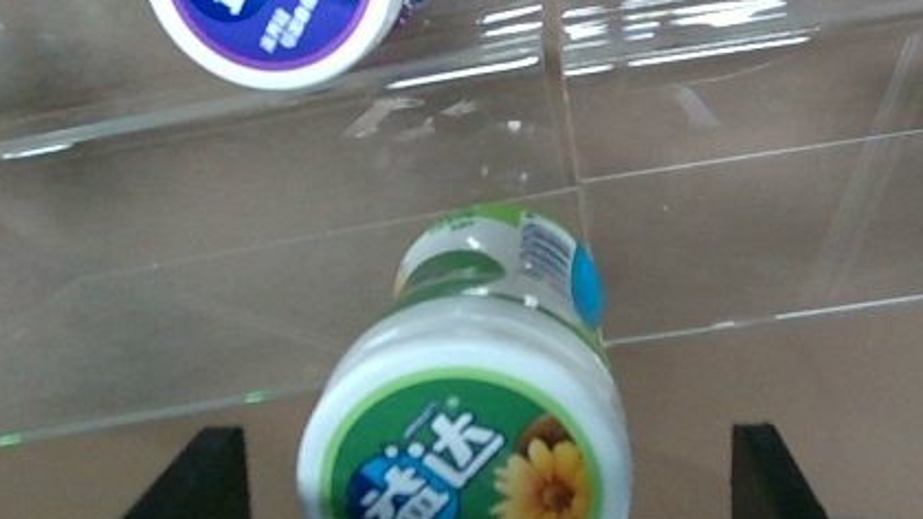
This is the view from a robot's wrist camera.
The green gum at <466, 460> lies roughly 0.8 inches from the fingertips.
